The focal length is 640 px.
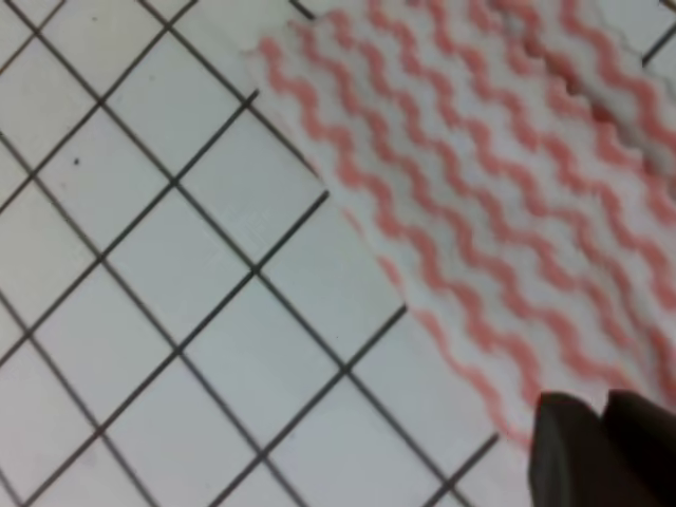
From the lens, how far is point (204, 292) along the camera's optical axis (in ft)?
0.747

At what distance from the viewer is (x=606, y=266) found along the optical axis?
197 millimetres

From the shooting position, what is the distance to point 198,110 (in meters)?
0.243

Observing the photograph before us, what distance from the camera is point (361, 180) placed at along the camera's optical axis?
8.67 inches

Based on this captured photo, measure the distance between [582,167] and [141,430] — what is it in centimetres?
17.0

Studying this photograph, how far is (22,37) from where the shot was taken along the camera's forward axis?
26.4 centimetres

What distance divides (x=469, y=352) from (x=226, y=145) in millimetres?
115

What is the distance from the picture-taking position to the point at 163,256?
23.5 cm

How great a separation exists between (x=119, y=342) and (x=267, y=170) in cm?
8.2

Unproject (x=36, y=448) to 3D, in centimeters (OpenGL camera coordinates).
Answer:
(-10.4, -6.3, -23.2)

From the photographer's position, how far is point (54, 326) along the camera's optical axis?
0.786ft

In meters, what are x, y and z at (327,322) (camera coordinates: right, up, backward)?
(0.001, -0.017, -0.216)

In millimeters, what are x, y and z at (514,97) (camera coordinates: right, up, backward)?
(62, 57, -211)

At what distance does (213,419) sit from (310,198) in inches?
3.28

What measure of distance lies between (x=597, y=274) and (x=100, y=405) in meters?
0.172

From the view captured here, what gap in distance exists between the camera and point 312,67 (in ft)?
0.758

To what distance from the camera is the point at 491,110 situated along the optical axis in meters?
0.212

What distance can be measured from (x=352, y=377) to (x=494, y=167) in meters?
0.083
